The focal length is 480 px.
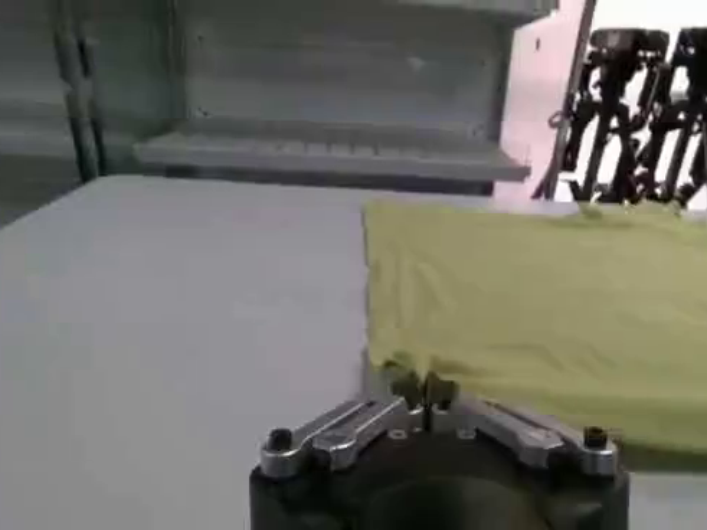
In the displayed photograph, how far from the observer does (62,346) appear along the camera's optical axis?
0.30m

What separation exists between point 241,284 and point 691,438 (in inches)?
12.32

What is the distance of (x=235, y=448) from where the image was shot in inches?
9.05

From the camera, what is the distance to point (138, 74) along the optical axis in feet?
3.71

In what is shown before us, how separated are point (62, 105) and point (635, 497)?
1579 millimetres

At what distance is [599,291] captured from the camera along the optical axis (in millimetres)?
398

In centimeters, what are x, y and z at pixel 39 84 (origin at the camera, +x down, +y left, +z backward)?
(-49.3, 85.3, -137.5)

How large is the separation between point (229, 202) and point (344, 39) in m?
0.93

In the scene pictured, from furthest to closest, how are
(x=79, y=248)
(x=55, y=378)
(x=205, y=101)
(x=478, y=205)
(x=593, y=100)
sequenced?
1. (x=205, y=101)
2. (x=593, y=100)
3. (x=478, y=205)
4. (x=79, y=248)
5. (x=55, y=378)

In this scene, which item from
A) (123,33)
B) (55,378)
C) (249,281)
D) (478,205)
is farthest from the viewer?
(123,33)

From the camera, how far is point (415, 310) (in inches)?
13.93

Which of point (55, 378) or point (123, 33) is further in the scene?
point (123, 33)

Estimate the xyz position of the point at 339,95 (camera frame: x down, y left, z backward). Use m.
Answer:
(-0.484, 0.038, -1.373)

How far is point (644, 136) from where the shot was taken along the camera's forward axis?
4.008 feet

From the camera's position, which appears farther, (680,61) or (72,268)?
(680,61)

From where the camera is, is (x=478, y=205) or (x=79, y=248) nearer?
(x=79, y=248)

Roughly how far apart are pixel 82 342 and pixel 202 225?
0.689 feet

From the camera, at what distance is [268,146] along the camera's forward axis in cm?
114.3

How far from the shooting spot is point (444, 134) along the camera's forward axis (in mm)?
1385

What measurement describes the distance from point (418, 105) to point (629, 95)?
1.873 ft

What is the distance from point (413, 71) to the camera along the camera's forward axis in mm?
1348

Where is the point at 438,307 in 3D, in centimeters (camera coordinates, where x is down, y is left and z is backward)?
(3.2, -6.5, -35.8)

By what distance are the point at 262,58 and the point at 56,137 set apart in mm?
551
